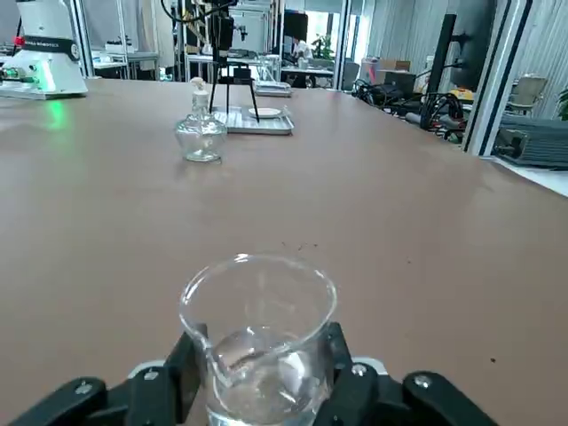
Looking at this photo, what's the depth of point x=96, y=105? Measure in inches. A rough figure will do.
About 36 inches
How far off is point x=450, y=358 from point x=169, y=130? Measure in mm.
About 632 millimeters
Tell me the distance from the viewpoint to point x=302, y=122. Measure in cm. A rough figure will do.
About 86 centimeters
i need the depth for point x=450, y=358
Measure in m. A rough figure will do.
About 0.20 meters
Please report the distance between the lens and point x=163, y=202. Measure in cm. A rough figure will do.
About 37 centimeters
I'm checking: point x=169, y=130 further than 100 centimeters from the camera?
No
